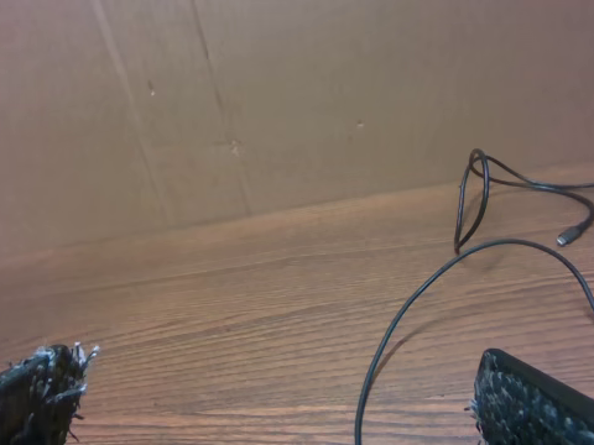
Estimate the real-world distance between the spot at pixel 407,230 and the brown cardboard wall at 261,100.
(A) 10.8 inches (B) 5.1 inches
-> (A) 10.8 inches
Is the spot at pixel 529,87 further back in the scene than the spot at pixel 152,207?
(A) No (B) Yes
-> (A) No
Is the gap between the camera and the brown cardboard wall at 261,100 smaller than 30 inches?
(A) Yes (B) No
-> (A) Yes
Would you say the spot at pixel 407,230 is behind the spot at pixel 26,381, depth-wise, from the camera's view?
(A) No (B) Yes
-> (B) Yes
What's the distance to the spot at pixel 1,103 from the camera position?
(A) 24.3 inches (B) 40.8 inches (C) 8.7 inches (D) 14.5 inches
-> (A) 24.3 inches
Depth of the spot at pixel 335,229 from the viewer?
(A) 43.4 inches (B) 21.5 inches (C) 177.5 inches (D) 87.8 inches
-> (B) 21.5 inches
